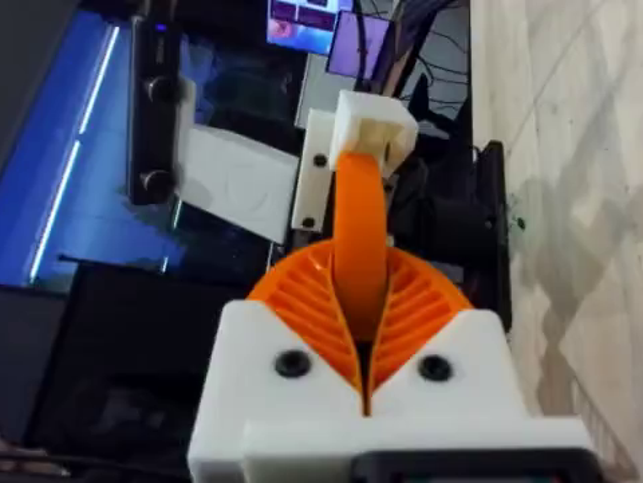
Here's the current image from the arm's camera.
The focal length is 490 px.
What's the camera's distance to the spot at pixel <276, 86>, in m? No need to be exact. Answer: In this image, the depth of the spot at pixel <276, 86> is roughly 2.98 metres.
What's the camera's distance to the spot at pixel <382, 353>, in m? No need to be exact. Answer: In this image, the depth of the spot at pixel <382, 353> is roughly 0.15 metres.
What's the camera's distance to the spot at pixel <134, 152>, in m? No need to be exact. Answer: In this image, the depth of the spot at pixel <134, 152> is roughly 0.34 metres.
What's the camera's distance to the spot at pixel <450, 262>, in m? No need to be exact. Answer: In this image, the depth of the spot at pixel <450, 262> is roughly 0.45 metres.
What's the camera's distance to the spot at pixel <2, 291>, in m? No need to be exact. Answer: In this image, the depth of the spot at pixel <2, 291> is roughly 2.14 metres.
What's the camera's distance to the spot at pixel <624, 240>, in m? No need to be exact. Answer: In this image, the depth of the spot at pixel <624, 240> is roughly 0.28 metres.
